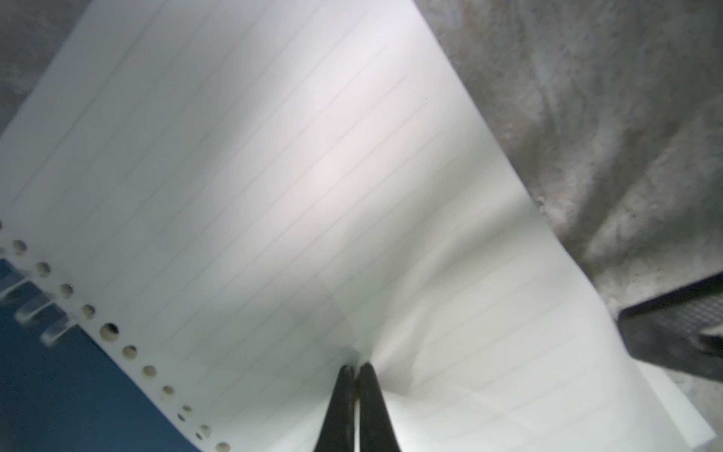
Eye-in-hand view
Lining up the fingers on the notebook means moving them 2.7 cm left and 5.7 cm up.
Along the camera's viewing axis, the notebook is 7.8 cm out.
